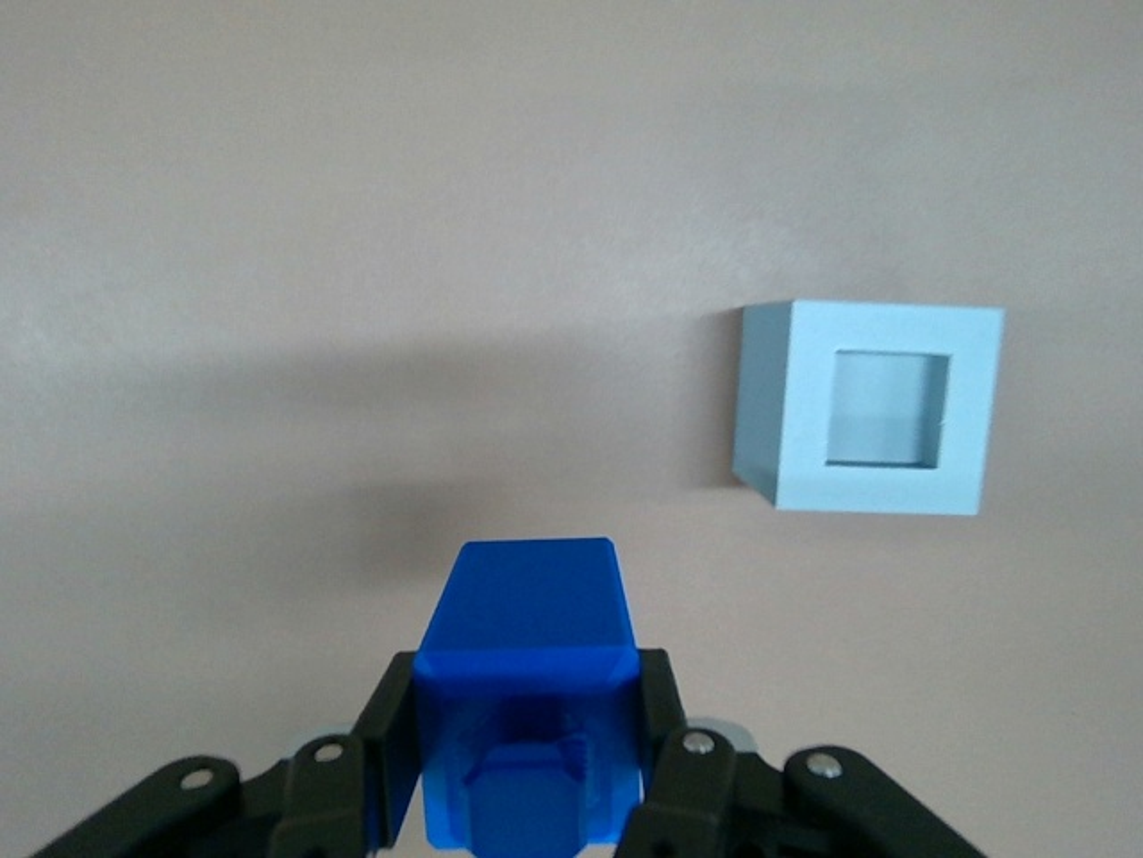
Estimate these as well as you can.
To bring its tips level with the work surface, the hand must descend 22 cm.
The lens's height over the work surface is 37 cm.
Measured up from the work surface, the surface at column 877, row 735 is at 0 cm.
